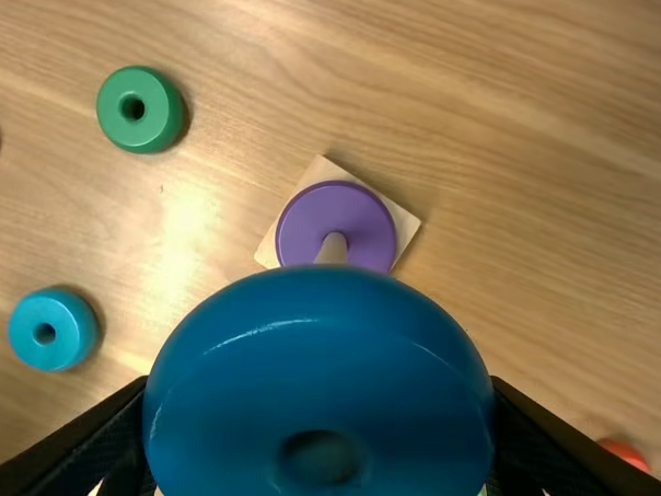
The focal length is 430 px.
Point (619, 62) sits 28.2 cm from the camera.
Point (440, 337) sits 7.0 cm from the camera.
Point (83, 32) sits 29.1 cm from the camera.
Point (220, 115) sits 29.6 cm from the camera.
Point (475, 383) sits 7.1 cm from the camera.
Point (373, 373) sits 6.7 cm from the camera.
